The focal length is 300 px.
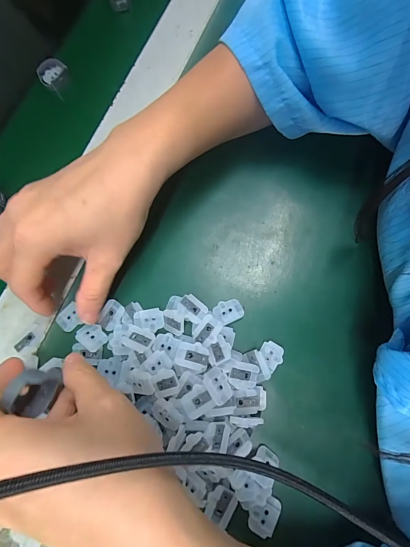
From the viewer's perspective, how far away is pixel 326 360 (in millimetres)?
222

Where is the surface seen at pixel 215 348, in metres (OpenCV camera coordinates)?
(0.007, 0.052, 0.207)

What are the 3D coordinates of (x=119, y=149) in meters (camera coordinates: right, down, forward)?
(-0.052, -0.076, 0.181)

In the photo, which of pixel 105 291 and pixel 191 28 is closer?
pixel 105 291

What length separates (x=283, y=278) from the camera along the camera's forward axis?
0.247m

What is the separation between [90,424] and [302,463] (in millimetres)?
144

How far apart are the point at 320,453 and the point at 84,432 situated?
0.513 feet

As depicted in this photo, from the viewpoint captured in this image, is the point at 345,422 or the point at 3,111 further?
the point at 3,111

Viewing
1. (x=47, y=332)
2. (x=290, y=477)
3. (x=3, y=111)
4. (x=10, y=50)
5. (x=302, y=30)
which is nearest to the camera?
(x=290, y=477)

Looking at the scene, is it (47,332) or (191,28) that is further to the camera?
(191,28)

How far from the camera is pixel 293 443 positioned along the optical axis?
0.677ft

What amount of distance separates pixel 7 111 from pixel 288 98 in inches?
61.91

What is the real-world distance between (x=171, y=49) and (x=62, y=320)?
0.929 ft

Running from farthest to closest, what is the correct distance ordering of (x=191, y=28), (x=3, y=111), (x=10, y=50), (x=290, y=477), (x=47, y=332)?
1. (x=3, y=111)
2. (x=10, y=50)
3. (x=191, y=28)
4. (x=47, y=332)
5. (x=290, y=477)

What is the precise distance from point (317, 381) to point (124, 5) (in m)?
0.432

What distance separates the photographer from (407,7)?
151mm

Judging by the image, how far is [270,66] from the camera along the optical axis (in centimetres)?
19.5

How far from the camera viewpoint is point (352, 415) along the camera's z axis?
210mm

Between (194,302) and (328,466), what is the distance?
0.142 m

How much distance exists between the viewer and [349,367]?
0.719 feet

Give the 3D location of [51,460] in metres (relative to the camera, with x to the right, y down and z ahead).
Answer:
(-0.063, 0.077, 0.126)

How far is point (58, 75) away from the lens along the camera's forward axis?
30.2cm

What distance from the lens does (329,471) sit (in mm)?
199
